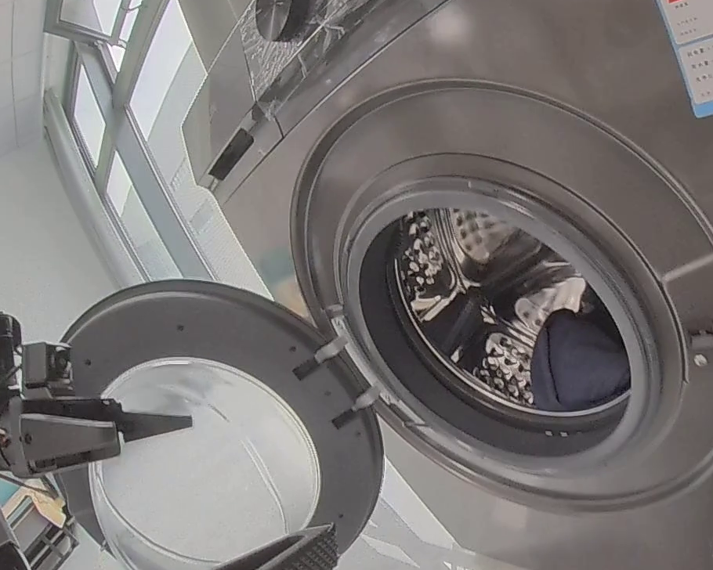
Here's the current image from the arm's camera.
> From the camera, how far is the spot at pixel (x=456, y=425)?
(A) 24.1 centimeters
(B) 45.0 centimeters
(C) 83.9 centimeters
(B) 45.0 centimeters
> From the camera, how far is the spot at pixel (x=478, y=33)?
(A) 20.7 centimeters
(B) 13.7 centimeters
(A) 20.7 centimeters
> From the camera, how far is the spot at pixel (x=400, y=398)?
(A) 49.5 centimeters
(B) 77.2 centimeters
(A) 49.5 centimeters
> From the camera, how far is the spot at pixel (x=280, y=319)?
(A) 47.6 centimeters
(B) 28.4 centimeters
(A) 47.6 centimeters
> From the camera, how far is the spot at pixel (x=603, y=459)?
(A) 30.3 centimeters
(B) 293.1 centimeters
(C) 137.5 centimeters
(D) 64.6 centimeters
(A) 30.3 centimeters
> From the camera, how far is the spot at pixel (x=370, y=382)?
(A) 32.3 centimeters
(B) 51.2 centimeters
(B) 51.2 centimeters
